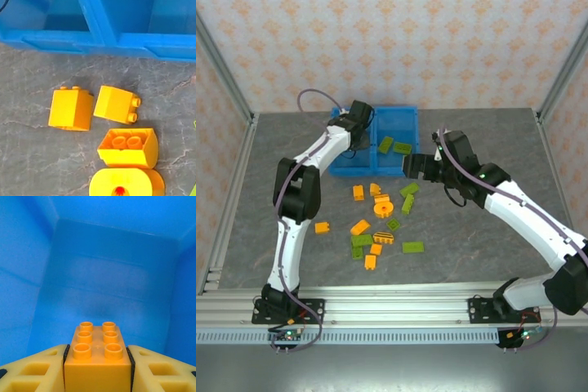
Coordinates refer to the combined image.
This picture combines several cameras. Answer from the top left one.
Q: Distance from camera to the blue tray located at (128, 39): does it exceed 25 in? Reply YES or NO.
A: NO
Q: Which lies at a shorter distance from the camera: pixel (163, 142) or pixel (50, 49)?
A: Pixel (163, 142)
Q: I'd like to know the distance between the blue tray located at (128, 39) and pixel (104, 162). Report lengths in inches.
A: 5.2 in
